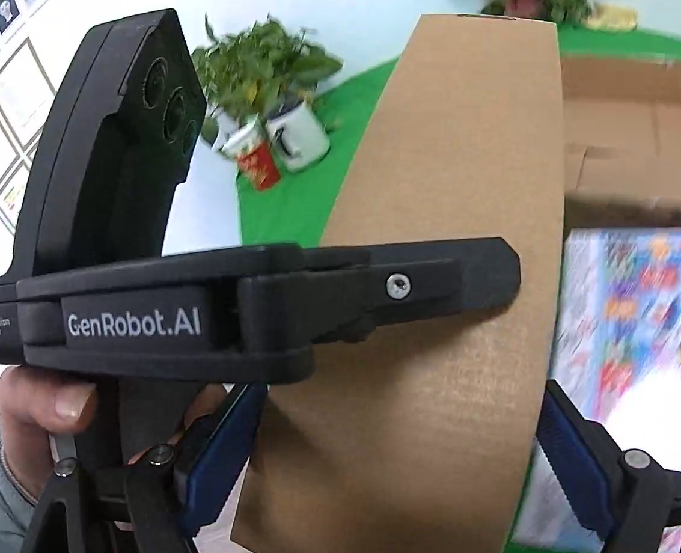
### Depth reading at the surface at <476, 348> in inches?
The surface at <476, 348> sits about 3.8 inches away.

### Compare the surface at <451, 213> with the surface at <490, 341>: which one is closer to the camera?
the surface at <490, 341>

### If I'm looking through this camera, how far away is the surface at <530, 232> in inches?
About 4.1 inches from the camera.

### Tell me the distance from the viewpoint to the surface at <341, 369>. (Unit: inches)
Depth: 4.2 inches.

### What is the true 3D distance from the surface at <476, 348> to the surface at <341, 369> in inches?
I'd say 1.6 inches.

